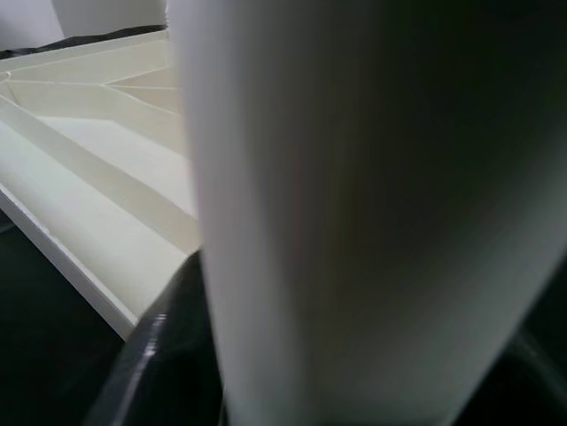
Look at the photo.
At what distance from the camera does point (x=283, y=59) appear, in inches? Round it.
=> ~2 in
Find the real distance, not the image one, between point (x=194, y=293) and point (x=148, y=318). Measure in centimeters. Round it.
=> ~1 cm
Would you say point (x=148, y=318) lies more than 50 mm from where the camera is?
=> yep
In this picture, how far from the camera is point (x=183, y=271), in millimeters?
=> ~71 mm
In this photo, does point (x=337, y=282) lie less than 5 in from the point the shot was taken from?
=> yep
